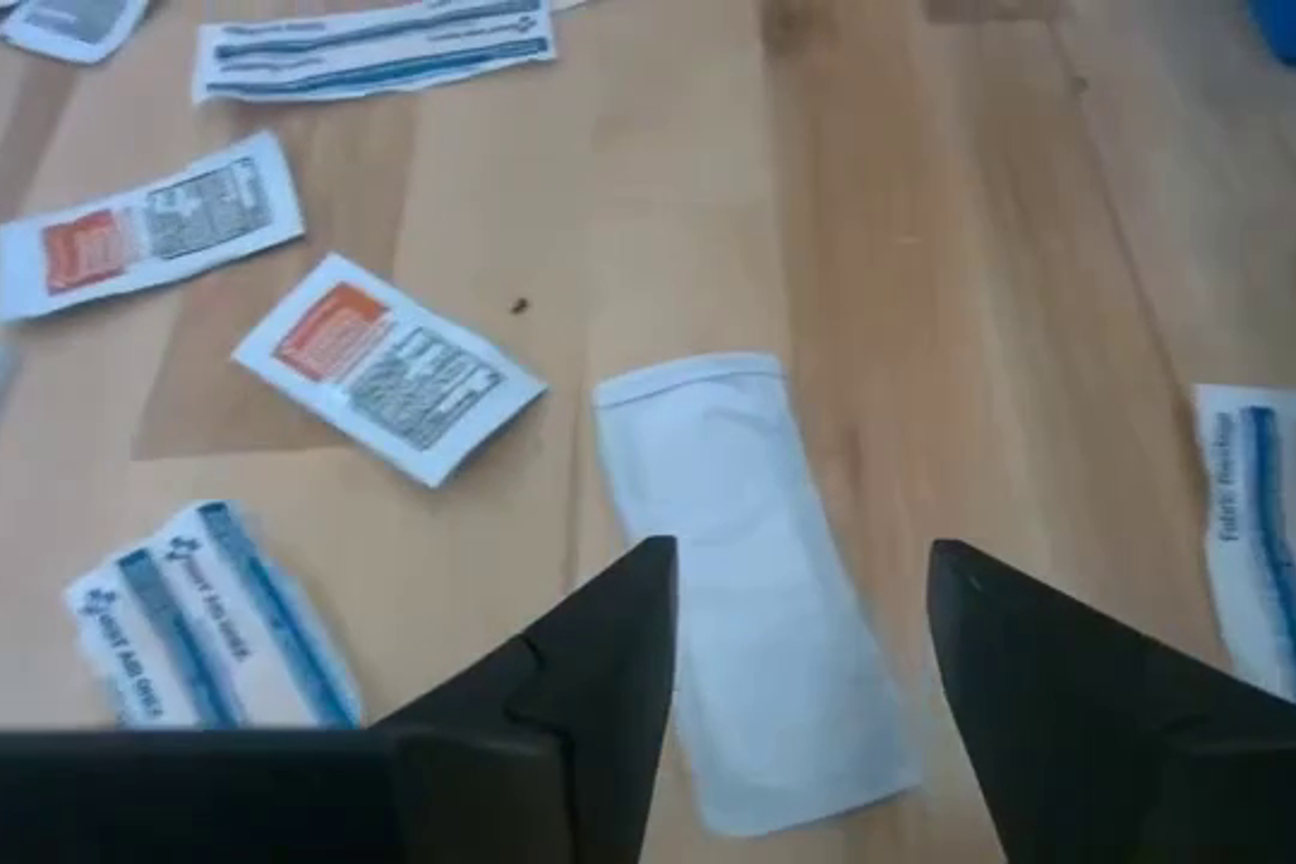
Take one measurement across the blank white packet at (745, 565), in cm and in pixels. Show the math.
Actual size ≈ 8.7 cm
Opposite edges: (687, 358), (818, 820)
Apparent size = sqrt((818 - 687)^2 + (820 - 358)^2) = 480 px
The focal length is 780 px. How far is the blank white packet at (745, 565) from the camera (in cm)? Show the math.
Depth = focal length * actual size / apparent size = 780 * 8.7 / 480 = 14.1 cm
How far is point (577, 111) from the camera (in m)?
0.190
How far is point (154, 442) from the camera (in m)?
0.153
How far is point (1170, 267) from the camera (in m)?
0.167
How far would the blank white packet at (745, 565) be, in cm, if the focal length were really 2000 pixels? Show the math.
Depth = focal length * actual size / apparent size = 2000 * 8.7 / 480 = 36.2 cm
